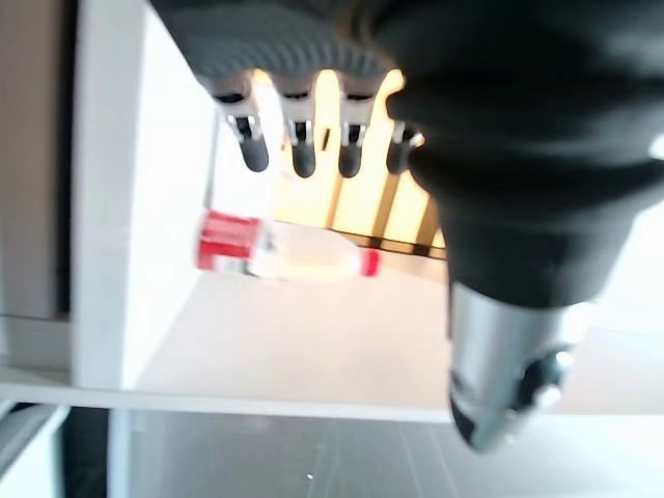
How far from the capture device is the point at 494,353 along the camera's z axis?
0.253 ft

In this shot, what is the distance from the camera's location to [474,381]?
0.276 ft

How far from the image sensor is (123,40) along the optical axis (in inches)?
6.75

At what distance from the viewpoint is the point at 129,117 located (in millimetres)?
181

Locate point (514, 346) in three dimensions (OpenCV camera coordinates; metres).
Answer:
(0.040, 0.018, 0.074)

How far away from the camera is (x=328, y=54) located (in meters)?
0.074

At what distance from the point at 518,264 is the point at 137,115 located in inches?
8.11

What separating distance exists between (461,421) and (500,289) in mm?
46

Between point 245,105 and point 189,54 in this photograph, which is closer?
point 189,54

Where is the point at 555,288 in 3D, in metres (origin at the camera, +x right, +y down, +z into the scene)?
(0.043, 0.004, 0.065)

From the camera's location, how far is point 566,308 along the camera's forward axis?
0.068 m

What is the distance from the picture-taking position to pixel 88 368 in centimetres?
20.8

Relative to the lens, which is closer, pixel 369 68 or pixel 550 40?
pixel 550 40

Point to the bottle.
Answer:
(281, 252)

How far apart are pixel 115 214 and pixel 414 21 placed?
0.199 metres

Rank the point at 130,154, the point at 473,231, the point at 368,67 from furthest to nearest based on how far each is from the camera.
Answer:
the point at 130,154 → the point at 368,67 → the point at 473,231

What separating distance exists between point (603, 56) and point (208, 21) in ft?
0.229

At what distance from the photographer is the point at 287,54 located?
0.074 m
